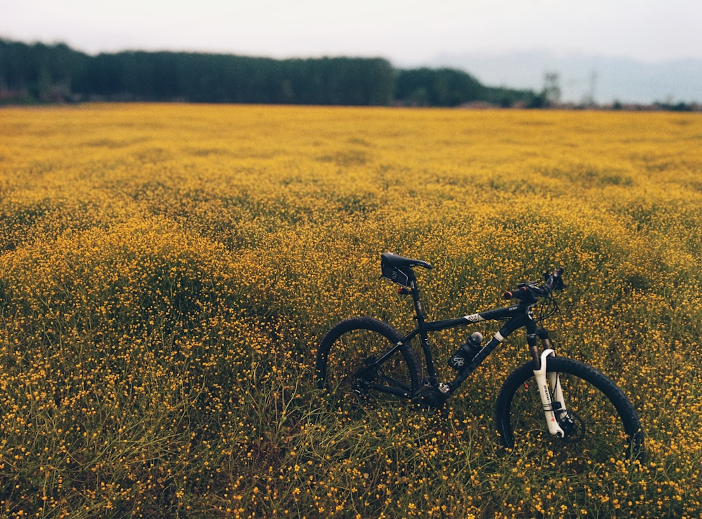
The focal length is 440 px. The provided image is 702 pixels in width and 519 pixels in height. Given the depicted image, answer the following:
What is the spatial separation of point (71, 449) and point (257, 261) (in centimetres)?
302

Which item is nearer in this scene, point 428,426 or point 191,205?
point 428,426

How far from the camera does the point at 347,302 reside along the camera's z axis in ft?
15.9

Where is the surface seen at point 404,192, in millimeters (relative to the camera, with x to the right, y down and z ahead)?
(1217, -1540, 10219)

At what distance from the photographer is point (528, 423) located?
350cm

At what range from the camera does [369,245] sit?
6.54m

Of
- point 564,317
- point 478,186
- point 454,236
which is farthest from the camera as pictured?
point 478,186

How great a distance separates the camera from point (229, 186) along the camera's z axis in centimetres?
1056

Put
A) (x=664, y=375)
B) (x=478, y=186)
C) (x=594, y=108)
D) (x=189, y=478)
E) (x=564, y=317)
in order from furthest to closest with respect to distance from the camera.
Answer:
(x=594, y=108)
(x=478, y=186)
(x=564, y=317)
(x=664, y=375)
(x=189, y=478)

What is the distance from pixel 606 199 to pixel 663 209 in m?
1.18

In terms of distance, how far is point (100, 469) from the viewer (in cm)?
314

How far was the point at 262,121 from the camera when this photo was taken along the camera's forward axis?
3189cm

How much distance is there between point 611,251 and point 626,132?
2328 cm

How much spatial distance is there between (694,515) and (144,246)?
5.86 meters

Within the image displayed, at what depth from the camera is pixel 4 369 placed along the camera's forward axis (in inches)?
155

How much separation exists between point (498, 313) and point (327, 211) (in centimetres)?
570

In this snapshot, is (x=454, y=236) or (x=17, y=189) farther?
(x=17, y=189)

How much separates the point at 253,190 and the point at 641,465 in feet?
28.6

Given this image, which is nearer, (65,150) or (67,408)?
(67,408)

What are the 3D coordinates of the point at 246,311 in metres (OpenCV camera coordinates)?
(-1.14, 0.56, 4.82)

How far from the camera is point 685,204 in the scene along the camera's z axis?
8.84 metres

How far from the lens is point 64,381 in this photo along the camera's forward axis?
3.77 metres

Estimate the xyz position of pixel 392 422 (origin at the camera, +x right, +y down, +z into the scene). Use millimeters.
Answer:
(339, 1326, 3615)
